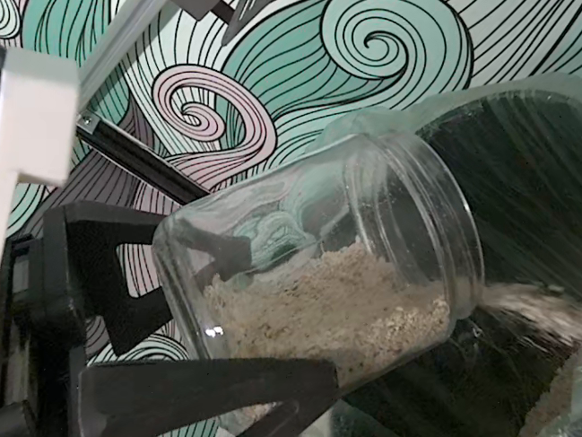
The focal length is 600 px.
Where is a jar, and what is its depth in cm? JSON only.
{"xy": [329, 257], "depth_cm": 21.6}
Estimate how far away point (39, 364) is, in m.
0.20
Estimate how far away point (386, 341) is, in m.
0.22
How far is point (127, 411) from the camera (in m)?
0.17
